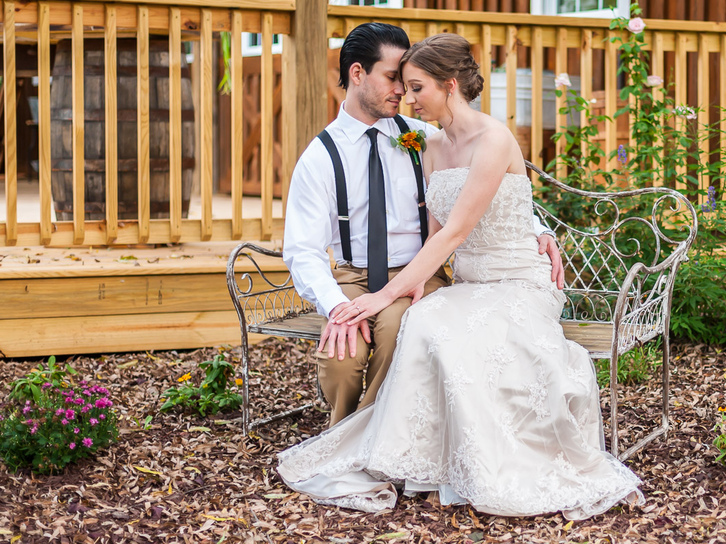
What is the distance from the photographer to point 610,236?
432 centimetres

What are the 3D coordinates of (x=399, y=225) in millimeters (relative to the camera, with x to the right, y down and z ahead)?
(131, -169, 3135)

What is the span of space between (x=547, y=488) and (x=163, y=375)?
6.95ft

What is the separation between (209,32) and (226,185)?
4828 mm

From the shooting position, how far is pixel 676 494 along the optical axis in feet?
9.00

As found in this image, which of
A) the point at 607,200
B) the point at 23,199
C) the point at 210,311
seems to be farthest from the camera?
the point at 23,199

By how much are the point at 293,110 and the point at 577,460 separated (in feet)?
8.35

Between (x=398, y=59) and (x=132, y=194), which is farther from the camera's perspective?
(x=132, y=194)

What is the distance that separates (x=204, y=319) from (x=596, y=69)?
173 inches

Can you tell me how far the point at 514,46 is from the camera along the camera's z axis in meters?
4.80

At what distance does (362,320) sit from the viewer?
2887mm

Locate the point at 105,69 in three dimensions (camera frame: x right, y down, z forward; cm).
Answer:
(-137, -108, 457)

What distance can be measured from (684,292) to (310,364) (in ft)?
6.10

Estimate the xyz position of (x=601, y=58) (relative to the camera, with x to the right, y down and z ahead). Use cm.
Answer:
(197, -177, 719)

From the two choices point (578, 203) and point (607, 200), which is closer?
point (607, 200)

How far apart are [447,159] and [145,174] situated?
189 centimetres

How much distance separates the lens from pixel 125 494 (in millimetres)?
2800

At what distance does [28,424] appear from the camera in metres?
2.92

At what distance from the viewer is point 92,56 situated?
16.4 feet

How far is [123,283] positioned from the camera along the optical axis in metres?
4.27

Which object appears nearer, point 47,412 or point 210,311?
point 47,412

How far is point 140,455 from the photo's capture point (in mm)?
3127

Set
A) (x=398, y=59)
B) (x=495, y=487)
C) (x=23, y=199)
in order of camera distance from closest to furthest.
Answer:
(x=495, y=487)
(x=398, y=59)
(x=23, y=199)
